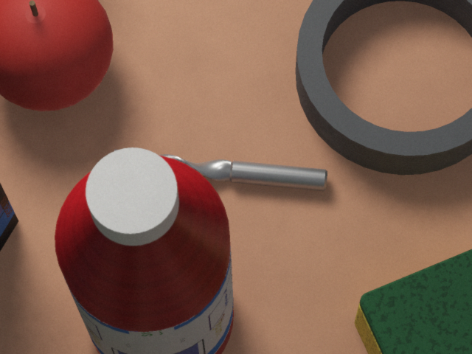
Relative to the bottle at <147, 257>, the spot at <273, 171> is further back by 0.15 metres.
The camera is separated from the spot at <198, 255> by 0.50 metres.
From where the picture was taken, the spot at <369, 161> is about 0.63 metres away.
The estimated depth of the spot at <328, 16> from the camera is 0.64 metres.
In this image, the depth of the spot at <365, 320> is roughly 0.58 metres.
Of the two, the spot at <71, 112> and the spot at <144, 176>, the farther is the spot at <71, 112>.
